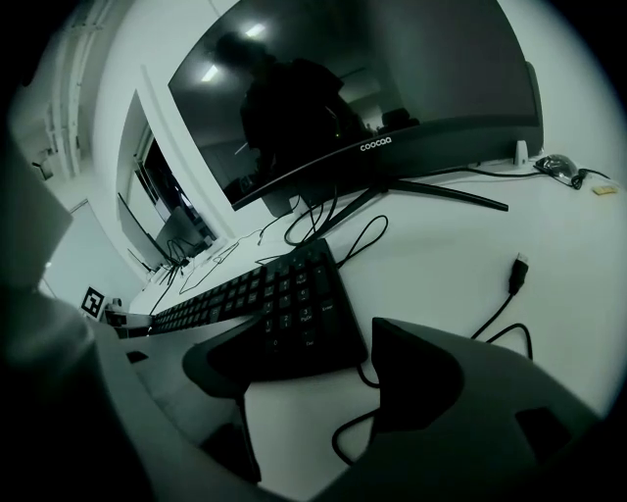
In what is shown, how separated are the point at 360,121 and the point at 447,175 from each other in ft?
0.72

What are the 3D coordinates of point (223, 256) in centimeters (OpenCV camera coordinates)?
(-30.4, 3.3, 44.8)

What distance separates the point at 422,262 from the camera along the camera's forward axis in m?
0.14

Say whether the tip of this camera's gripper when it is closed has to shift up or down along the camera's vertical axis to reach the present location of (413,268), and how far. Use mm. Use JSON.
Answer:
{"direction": "up", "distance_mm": 31}

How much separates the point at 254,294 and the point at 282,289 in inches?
1.25

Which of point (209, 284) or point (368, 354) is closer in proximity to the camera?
point (368, 354)

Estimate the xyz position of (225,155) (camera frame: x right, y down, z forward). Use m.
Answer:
(-0.171, -0.174, 0.233)

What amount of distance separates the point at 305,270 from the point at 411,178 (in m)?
0.29

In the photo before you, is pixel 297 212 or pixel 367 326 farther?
pixel 297 212

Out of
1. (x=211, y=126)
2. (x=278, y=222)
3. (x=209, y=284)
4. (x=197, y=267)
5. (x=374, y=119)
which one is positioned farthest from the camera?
(x=197, y=267)

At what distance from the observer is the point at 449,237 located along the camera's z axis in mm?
138

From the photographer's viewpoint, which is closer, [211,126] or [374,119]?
[374,119]

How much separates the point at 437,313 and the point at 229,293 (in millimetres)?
199

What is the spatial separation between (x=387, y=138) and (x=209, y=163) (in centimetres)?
33.5

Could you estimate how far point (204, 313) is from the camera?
14.2 cm

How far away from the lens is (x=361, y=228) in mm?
227

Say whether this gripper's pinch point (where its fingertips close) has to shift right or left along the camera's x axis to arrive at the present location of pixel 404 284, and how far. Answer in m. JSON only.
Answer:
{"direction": "right", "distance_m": 0.091}

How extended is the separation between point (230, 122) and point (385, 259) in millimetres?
325

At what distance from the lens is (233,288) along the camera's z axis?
150 mm

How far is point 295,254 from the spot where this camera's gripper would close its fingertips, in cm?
6.5

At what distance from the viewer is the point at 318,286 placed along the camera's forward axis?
120mm

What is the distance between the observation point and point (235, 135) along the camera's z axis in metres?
0.21

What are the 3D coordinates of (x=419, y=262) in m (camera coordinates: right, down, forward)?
(0.108, 0.016, 0.136)

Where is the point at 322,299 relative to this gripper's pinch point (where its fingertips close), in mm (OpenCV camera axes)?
(13, -11, 6)

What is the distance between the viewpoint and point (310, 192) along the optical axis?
0.35 metres

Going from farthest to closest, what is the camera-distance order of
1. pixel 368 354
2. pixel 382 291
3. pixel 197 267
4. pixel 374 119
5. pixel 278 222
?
pixel 197 267 → pixel 278 222 → pixel 374 119 → pixel 382 291 → pixel 368 354

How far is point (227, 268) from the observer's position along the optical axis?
0.35 m
